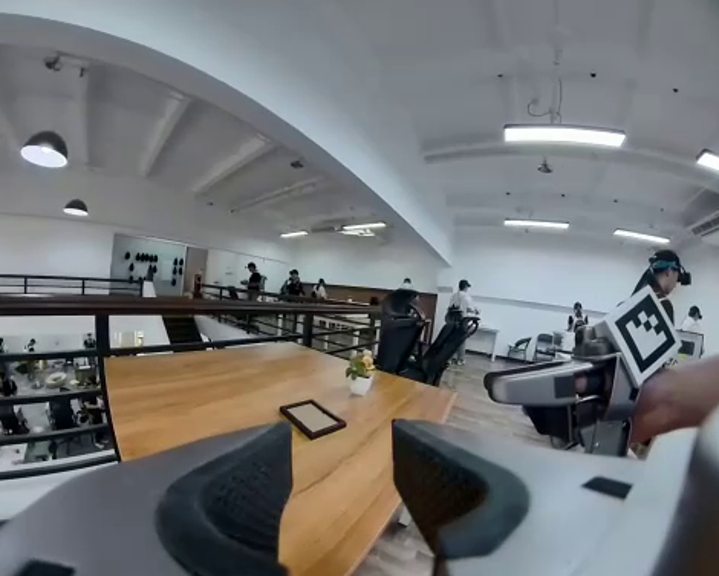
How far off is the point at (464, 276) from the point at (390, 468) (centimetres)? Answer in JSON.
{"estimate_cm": 547.7}

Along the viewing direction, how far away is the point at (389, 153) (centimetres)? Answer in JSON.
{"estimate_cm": 249.3}

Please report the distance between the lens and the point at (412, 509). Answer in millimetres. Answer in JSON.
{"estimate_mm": 66}

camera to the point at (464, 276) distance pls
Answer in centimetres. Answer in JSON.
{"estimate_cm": 526.3}

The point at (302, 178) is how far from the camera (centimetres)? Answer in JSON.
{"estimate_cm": 441.7}

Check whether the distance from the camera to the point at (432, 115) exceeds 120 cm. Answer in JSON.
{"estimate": true}

